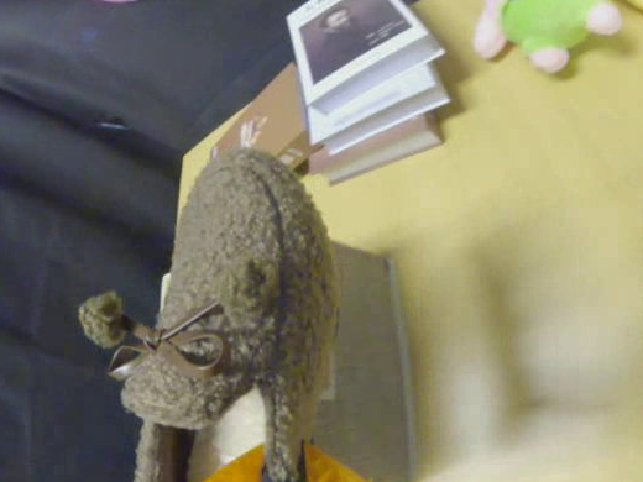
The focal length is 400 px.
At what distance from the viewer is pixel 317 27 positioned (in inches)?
20.13

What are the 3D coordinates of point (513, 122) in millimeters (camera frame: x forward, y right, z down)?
(402, 214, -157)

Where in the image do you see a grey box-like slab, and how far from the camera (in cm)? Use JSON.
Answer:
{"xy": [371, 376], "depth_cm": 32.4}

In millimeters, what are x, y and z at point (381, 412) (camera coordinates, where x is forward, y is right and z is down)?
(315, 54, 166)

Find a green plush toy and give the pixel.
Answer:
(549, 11)

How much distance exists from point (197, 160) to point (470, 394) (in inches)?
31.37

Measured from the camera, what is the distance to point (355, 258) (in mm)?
381

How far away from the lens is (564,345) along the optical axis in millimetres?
292

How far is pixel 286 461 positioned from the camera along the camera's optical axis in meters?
0.108

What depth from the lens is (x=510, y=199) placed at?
0.376m

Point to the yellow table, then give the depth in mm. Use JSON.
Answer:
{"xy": [542, 203], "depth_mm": 353}

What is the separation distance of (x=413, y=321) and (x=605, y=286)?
19.8 cm

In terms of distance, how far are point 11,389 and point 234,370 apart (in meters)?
0.751

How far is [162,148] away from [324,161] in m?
0.695

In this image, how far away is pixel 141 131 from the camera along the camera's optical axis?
0.968m

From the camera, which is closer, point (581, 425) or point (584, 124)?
point (581, 425)

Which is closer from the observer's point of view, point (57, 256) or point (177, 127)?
point (57, 256)

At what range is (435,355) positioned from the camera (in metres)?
0.370

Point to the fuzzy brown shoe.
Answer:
[230, 308]

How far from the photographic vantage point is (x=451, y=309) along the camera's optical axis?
0.377 metres

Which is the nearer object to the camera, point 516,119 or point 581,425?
point 581,425
